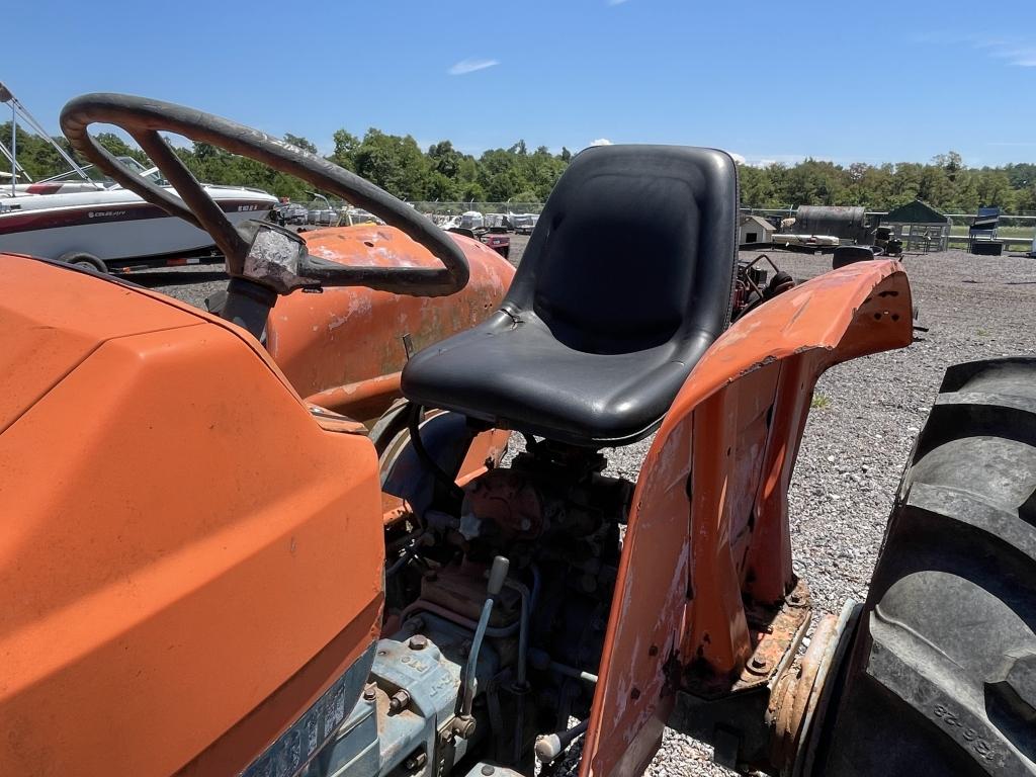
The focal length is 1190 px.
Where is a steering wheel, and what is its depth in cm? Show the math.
Position in the image: (257, 240)
Opposite edges: (61, 112), (459, 289)
Size in pixels = sqrt((459 - 61)^2 + (289 - 112)^2) = 436 px
Physical size: about 45.6 cm
Distance = focal length * physical size / size in pixels = 1190 * 45.6 / 436 = 124.5 cm
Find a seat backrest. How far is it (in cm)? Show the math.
Position in the image: (633, 249)
Opposite edges: (542, 317), (737, 172)
Size in pixels = sqrt((737 - 542)^2 + (317 - 172)^2) = 243 px
Physical size: about 33.4 cm
Distance = focal length * physical size / size in pixels = 1190 * 33.4 / 243 = 163.6 cm
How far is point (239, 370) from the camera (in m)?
1.021
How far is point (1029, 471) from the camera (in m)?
1.343
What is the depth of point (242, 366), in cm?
102.4
